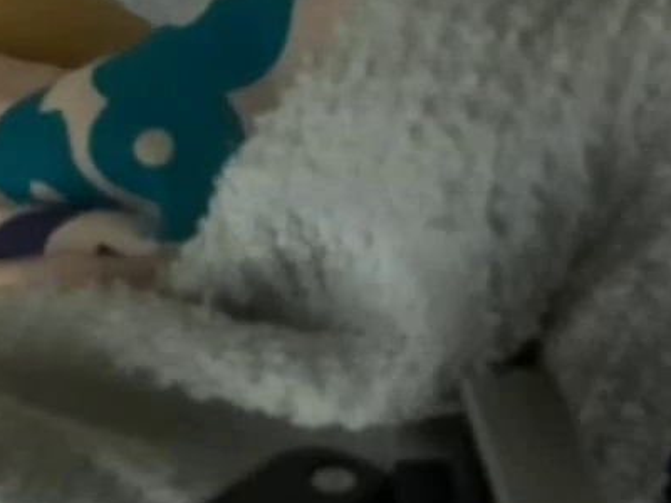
Camera-to-point at x=626, y=74 range? I need it in millimeters. Number only. 129
Tell me which of the point at x=529, y=150 and the point at x=111, y=165 is more distant from the lens. point at x=111, y=165
How far off is the point at x=314, y=443 from whoever took this picture? I need it in millimeters. Number only. 128
